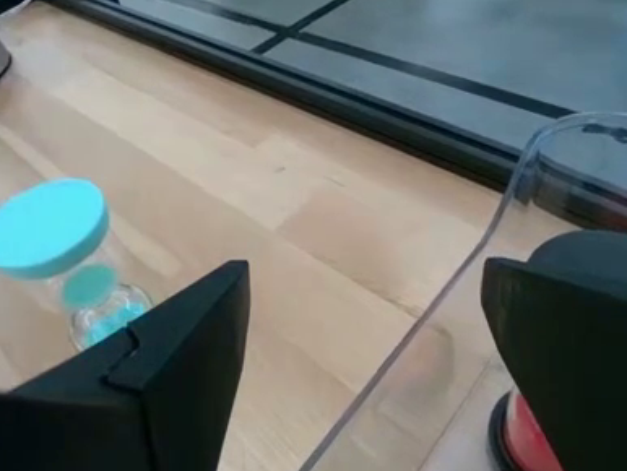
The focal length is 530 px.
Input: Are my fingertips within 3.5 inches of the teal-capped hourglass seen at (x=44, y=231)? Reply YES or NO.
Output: NO
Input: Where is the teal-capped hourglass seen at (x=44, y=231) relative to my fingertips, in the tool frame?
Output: left by 4.3 inches, down by 0.9 inches, forward by 2.9 inches
